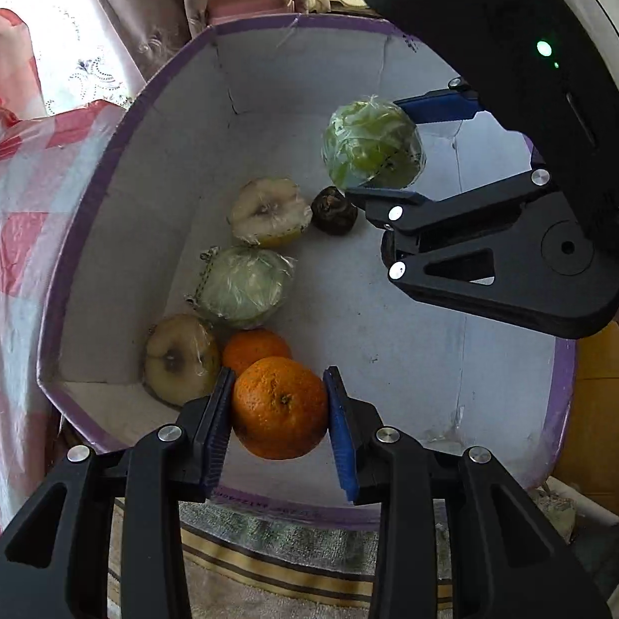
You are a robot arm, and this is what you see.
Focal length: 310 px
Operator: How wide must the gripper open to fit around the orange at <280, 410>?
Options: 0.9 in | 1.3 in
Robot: 1.3 in
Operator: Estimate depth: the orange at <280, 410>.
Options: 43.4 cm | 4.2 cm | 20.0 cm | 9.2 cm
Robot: 9.2 cm
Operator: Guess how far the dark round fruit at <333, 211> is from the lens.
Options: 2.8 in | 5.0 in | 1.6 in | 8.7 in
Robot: 8.7 in
